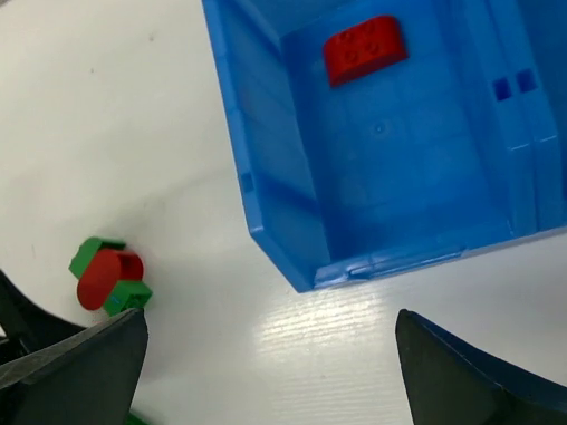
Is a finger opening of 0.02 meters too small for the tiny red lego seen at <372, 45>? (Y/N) Y
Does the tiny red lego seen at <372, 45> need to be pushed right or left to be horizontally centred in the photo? left
